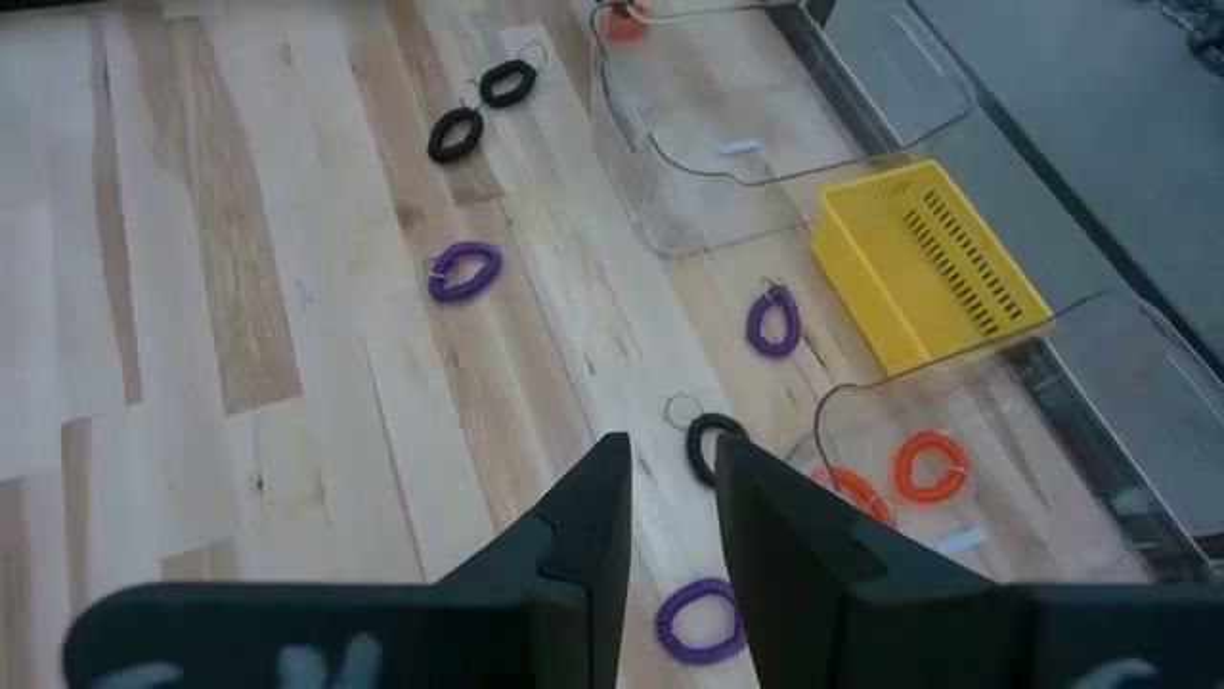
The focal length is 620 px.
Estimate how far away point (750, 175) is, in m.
0.521
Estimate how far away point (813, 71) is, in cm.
58.2
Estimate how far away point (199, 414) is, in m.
0.376
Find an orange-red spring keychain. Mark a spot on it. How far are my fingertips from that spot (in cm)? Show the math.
Where the fingertips would meet: pixel (675, 454), depth: about 10.9 cm
Orange-red spring keychain: pixel (932, 494), depth: about 40.9 cm
Ahead = object depth - fingertip depth = 40.9 - 10.9 = 30.0 cm
Right of the fingertips: about 19.9 cm
Down from the fingertips: about 7.8 cm
Distance = sqrt(ahead^2 + right^2 + down^2) = sqrt(30.0^2 + 19.9^2 + 7.8^2) = 36.8 cm
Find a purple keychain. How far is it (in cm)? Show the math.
Position in the image: (775, 299)
Edge pixels: (749, 311), (799, 330)
Span in pixels = sqrt((799 - 749)^2 + (330 - 311)^2) = 53 px
Actual span: about 3.9 cm
Distance from the camera = focal length * actual span / span in pixels = 620 * 3.9 / 53 = 45.6 cm
